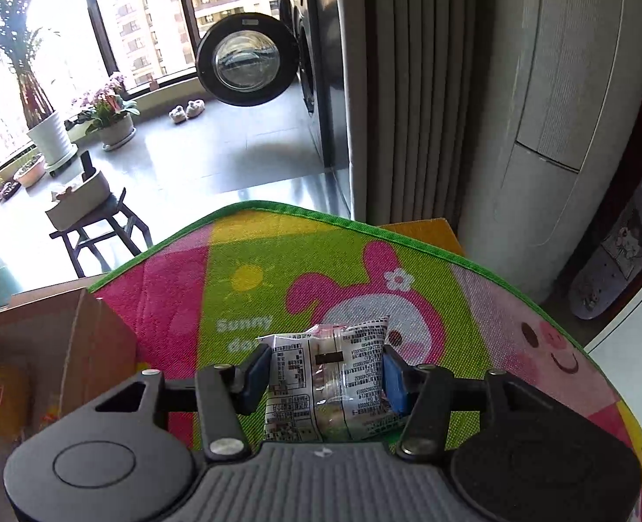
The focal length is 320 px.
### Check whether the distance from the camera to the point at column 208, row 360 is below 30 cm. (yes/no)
Yes.

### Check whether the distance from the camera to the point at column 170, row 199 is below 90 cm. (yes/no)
No.

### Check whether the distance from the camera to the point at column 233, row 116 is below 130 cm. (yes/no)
No.

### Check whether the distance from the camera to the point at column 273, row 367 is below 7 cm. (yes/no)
No.

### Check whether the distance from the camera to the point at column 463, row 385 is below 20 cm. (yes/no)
Yes.

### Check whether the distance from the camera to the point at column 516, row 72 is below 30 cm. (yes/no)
No.

